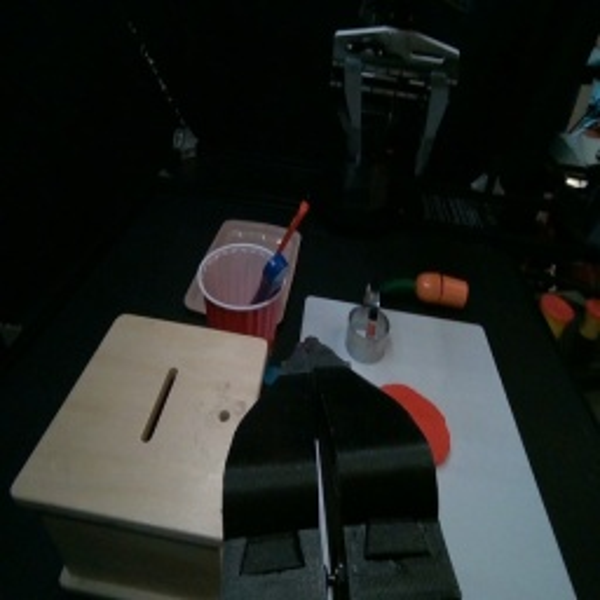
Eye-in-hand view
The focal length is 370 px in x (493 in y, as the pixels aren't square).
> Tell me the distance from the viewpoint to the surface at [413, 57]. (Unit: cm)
35.5 cm
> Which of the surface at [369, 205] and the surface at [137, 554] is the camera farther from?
The surface at [369, 205]
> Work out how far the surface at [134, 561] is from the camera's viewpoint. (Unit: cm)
25.5 cm
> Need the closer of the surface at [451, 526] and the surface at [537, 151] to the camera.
The surface at [451, 526]
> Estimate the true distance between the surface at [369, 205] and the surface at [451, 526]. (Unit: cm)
43.7 cm
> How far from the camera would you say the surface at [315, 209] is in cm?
73.3 cm
